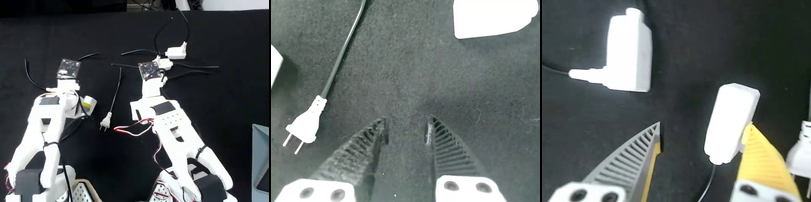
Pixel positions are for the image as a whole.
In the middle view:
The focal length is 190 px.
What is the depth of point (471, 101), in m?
0.15
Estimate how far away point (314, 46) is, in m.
0.16
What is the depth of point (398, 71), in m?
0.16
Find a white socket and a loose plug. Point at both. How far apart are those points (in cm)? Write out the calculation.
White socket: at (490, 17), depth ≈ 14.1 cm
Loose plug: at (306, 126), depth ≈ 15.9 cm
Gap across the image ≈ 16.6 cm
Depth gap = 15.9 - 14.1 = 1.8 cm
Total distance = √(gap across the image² + depth gap²) = √(16.6² + 1.8²) = 16.7 cm
